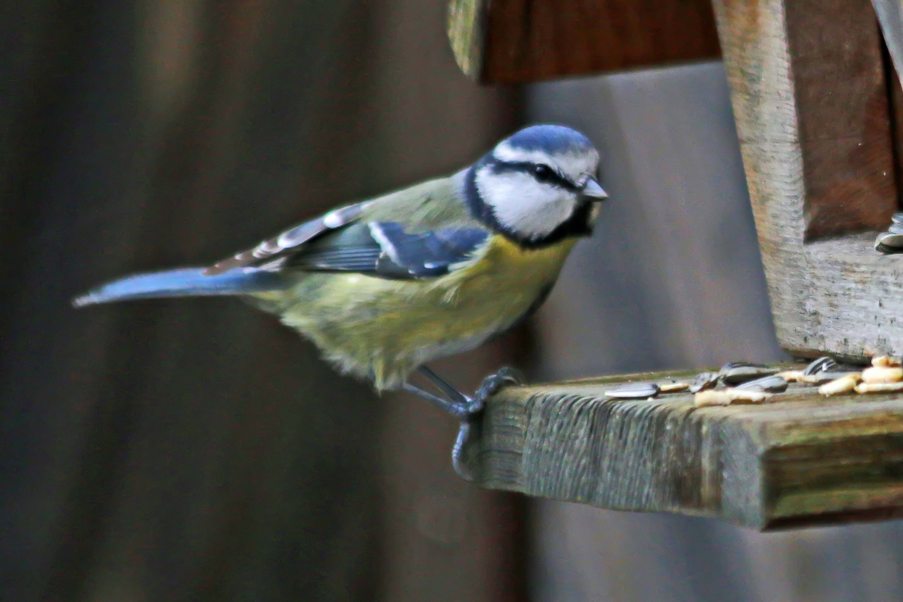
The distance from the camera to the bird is 32.6 cm.
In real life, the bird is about 11.0 cm long.
